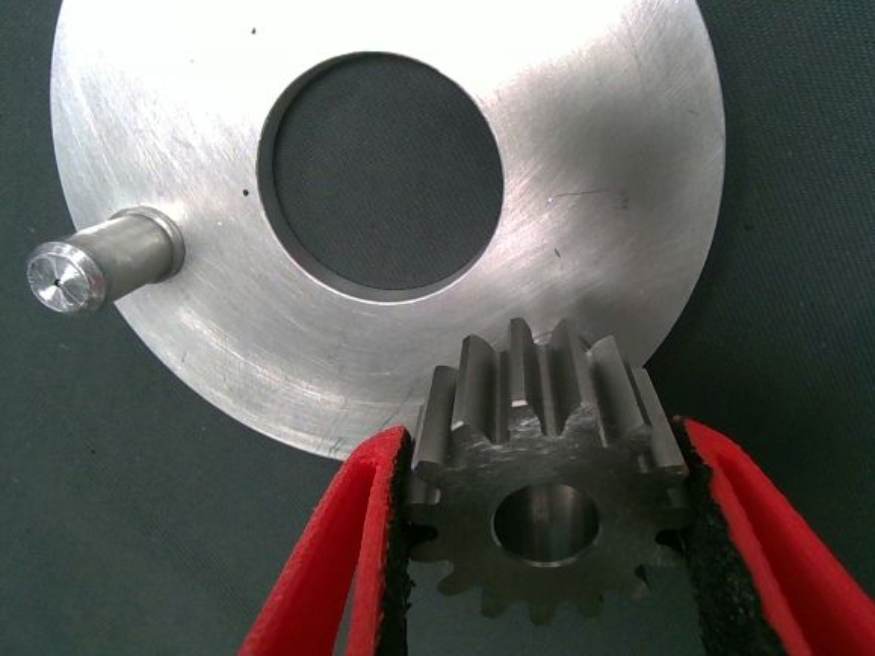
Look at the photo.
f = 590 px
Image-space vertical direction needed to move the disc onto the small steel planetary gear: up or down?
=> Down.
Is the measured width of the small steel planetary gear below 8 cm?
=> Yes.
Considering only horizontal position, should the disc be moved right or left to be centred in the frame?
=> Left.
